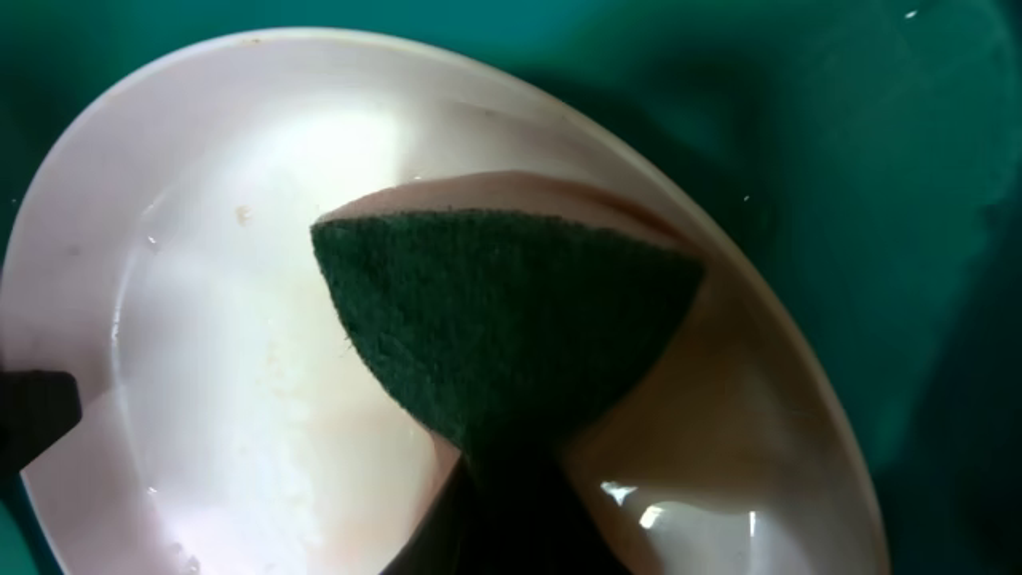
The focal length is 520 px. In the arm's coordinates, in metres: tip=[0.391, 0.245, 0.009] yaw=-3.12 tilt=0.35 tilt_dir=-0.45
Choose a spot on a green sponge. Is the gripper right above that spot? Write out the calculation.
Green sponge: at (503, 320)
Spot straight below the gripper: (523, 442)
Error right in the image ≈ 0.004 m
Error up in the image ≈ 0.034 m
Image right, in the arm's axes = (cos(yaw), sin(yaw)) = (cos(-3.12), sin(-3.12)) = (-1.000, -0.022)
Image up, in the arm's axes = (-sin(yaw), cos(yaw)) = (0.022, -1.000)
Move = error right × image right + error up × image up = 0.004 × (-1.000, -0.022) + 0.034 × (0.022, -1.000) = (-0.003, -0.034) m
New position = tip + move = (0.391, 0.245) + (-0.003, -0.034) = (0.388, 0.211) m
Length of the move = √((-0.003)² + (-0.034)²) = 0.034 m
Lined up (within 0.02 m)? 0.034 ≥ 0.02, so no
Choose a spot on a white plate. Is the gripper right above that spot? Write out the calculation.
White plate: at (208, 320)
Spot straight below the gripper: (523, 442)
Error right in the image ≈ -0.079 m
Error up in the image ≈ 0.017 m
Image right, in the arm's axes = (cos(yaw), sin(yaw)) = (cos(-3.12), sin(-3.12)) = (-1.000, -0.022)
Image up, in the arm's axes = (-sin(yaw), cos(yaw)) = (0.022, -1.000)
Move = error right × image right + error up × image up = -0.079 × (-1.000, -0.022) + 0.017 × (0.022, -1.000) = (0.079, -0.015) m
New position = tip + move = (0.391, 0.245) + (0.079, -0.015) = (0.470, 0.230) m
Length of the move = √(0.079² + (-0.015)²) = 0.080 m
Lined up (within 0.02 m)? 0.080 ≥ 0.02, so no
